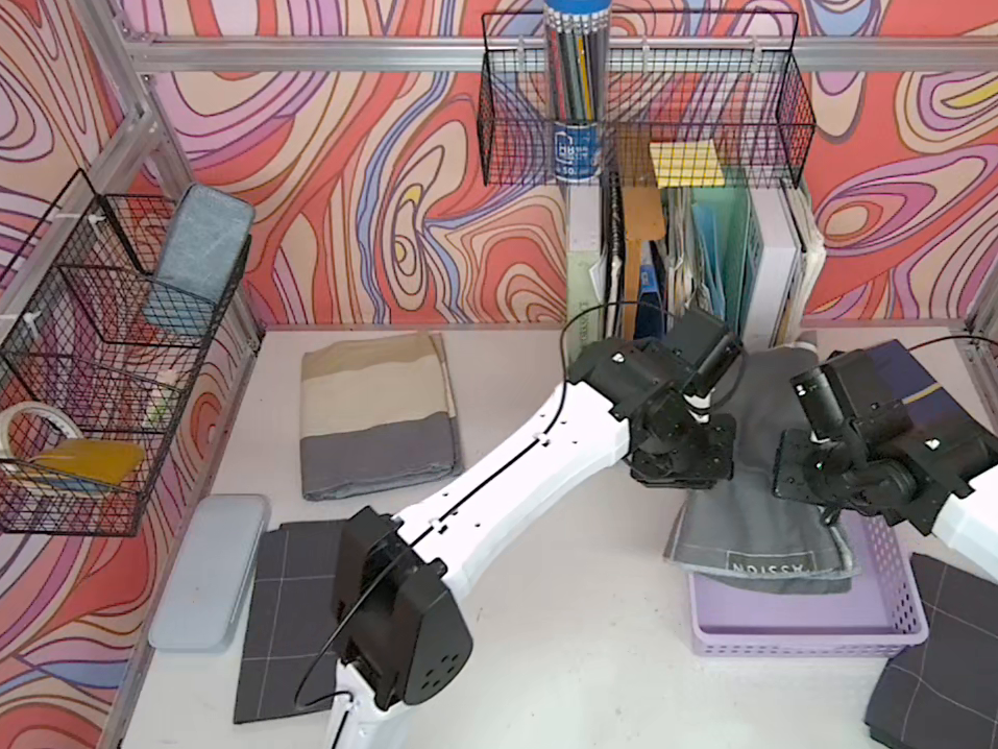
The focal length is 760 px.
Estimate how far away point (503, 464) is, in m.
0.537
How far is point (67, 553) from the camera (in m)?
0.830
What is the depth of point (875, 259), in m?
1.176
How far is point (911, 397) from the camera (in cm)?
113.4
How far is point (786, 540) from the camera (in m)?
0.814
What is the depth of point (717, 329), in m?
0.641
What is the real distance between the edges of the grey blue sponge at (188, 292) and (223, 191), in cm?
11.5
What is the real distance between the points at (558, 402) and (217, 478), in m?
0.702
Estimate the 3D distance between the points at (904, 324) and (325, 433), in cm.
92.8
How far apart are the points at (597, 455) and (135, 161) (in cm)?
69.6
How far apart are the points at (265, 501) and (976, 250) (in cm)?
109.4
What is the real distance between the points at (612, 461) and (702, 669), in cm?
41.5
